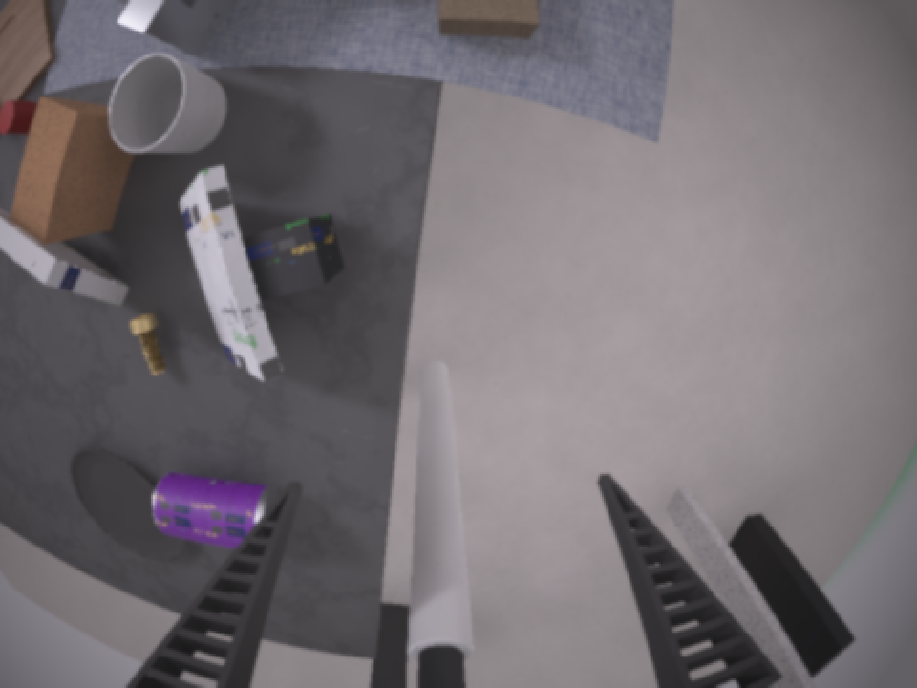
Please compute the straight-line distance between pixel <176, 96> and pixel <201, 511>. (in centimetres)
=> Approx. 34.9 centimetres
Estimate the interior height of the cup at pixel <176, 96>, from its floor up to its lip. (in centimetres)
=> Approx. 5.8 centimetres
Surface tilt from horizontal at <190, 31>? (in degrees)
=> Approx. 90 deg
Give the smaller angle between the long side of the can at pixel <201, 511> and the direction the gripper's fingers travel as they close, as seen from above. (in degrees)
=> Approx. 3 deg
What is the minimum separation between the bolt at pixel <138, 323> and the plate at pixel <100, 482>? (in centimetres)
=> Approx. 13.8 centimetres
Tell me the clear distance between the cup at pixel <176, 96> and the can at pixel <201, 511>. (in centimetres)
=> Approx. 28.5 centimetres
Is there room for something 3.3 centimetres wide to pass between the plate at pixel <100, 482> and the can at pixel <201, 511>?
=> No
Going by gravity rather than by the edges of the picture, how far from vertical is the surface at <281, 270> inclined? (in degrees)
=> Approx. 90 deg
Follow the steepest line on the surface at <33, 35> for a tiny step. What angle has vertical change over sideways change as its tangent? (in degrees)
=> Approx. 0 deg
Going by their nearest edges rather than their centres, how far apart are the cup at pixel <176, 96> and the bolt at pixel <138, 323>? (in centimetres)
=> Approx. 13.5 centimetres
